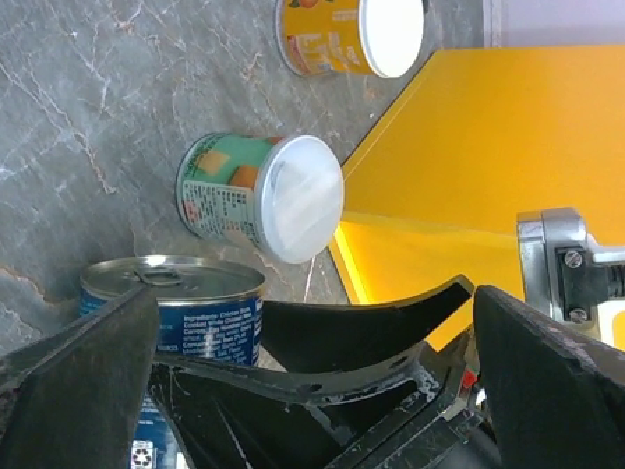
Prompt: Which object has the greater depth, the green-labelled short can at column 264, row 196 or the orange-labelled short can at column 348, row 21?
Response: orange-labelled short can

Prompt: In this image, which is closer: the spot at column 151, row 198 or the spot at column 145, row 466?
Response: spot at column 145, row 466

Prompt: Am I right that the spot at column 309, row 46 is closer to the camera than the spot at column 456, row 83, or not?
Response: yes

Prompt: depth from camera for the spot at column 363, row 134
I need it in meters.
Response: 0.455

Prompt: Let me know the depth of the spot at column 59, row 28. I need it in meters.
Response: 0.240

